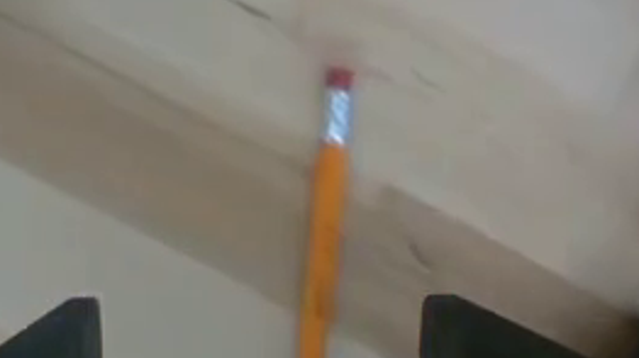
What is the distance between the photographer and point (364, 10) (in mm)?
213

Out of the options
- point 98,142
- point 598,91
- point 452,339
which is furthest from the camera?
point 598,91

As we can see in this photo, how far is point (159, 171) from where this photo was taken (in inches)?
8.24

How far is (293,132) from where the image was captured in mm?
214

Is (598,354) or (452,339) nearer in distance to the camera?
(452,339)

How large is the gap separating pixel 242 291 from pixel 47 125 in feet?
0.228

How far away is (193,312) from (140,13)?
0.082 m

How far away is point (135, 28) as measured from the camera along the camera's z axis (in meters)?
0.203

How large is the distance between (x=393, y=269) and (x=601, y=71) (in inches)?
2.98

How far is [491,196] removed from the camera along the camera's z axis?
22.6 centimetres

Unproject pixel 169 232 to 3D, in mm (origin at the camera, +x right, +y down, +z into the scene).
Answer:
(-41, 15, 212)

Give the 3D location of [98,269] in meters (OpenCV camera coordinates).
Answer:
(-0.060, 0.025, 0.210)

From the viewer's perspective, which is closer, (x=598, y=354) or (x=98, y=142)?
(x=98, y=142)

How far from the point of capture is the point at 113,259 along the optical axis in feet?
0.691

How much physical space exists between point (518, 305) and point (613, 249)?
30mm

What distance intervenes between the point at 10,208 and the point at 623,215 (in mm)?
167

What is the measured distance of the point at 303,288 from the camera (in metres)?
0.221

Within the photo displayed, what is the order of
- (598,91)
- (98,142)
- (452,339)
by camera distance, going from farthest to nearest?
(598,91)
(98,142)
(452,339)

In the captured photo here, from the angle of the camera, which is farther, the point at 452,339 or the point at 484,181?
the point at 484,181

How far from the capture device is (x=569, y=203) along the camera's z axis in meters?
0.230

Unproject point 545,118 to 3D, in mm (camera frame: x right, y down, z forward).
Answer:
(59, -16, 225)

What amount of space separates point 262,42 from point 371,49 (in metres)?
0.029

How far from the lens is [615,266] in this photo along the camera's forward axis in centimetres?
23.5
